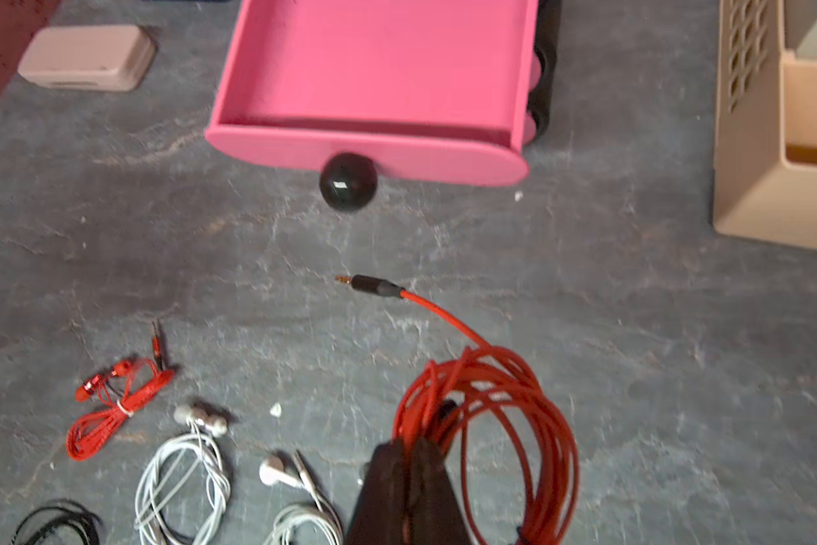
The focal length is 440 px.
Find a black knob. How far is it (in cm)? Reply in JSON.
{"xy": [351, 178], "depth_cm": 21.8}
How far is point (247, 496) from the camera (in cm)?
30.9
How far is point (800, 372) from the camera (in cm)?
26.6
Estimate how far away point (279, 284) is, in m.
0.368
